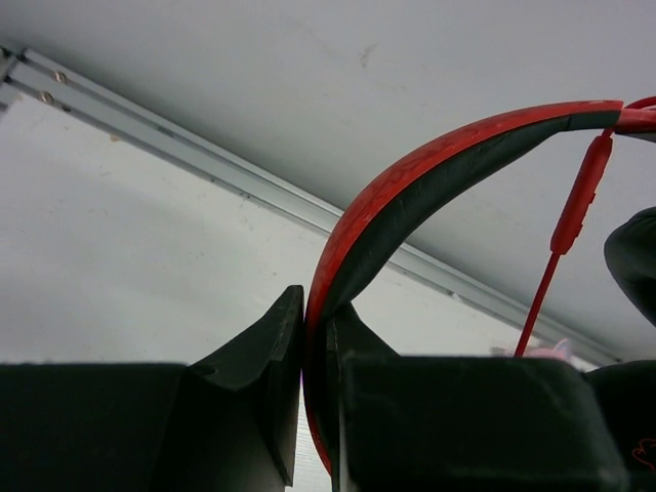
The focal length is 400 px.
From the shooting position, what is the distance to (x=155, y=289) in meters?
0.414

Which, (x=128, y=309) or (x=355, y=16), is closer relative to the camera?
(x=355, y=16)

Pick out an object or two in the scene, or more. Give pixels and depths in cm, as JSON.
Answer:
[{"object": "headband", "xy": [410, 195], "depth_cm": 10.6}, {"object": "metal rail", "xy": [205, 164], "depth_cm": 48.7}]

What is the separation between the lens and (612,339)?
81.5cm

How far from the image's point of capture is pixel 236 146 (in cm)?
51.9

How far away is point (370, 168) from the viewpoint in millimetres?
508

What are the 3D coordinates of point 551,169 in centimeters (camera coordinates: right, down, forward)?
(24.5, -9.0, 43.9)

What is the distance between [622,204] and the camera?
46.3cm

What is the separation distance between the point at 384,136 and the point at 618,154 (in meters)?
0.238

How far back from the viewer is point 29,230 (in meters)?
0.371

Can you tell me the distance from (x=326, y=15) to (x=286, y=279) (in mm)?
285

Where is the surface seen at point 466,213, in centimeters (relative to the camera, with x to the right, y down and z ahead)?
(18.7, -5.2, 54.9)

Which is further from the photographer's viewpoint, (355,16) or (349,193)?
(349,193)

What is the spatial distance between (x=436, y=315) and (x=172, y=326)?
37.2cm

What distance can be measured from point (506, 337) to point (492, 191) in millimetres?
293

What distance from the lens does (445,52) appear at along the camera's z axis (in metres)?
0.347

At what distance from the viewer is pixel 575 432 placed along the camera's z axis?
3.0cm

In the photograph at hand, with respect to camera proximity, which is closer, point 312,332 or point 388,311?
point 312,332
